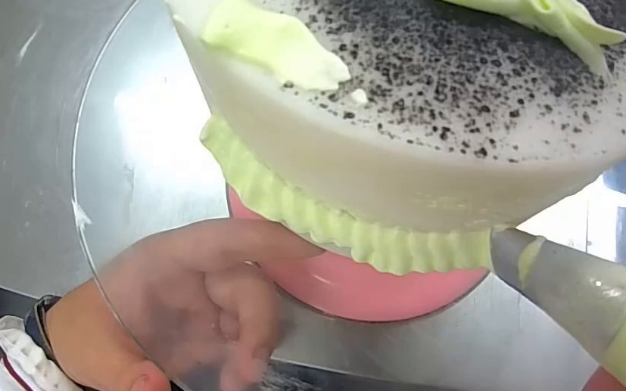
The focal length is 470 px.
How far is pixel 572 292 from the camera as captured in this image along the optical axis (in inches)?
3.89

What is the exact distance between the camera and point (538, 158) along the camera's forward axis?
7.8 cm

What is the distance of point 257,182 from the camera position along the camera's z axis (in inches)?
4.93

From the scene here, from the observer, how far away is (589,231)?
0.280 meters

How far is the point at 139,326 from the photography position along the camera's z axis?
19.4cm

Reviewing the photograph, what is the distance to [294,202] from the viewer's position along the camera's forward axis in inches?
4.91

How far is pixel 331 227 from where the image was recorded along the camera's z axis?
0.410 ft

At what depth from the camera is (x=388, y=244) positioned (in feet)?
0.407
